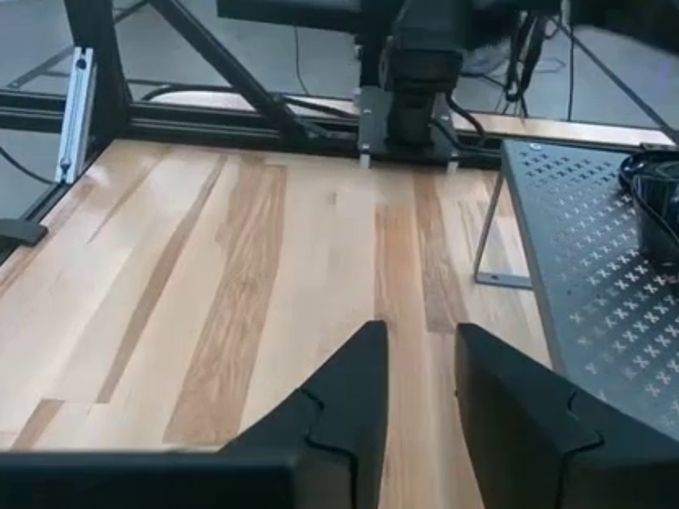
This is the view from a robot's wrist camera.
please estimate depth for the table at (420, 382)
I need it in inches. roughly 15.3in
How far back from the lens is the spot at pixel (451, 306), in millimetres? roughly 457mm
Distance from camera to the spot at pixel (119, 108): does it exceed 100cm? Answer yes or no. no
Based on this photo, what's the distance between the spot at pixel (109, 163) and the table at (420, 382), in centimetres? roughly 45.4cm
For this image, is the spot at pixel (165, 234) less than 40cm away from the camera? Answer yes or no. no
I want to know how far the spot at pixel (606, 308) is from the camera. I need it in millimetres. roughly 262mm
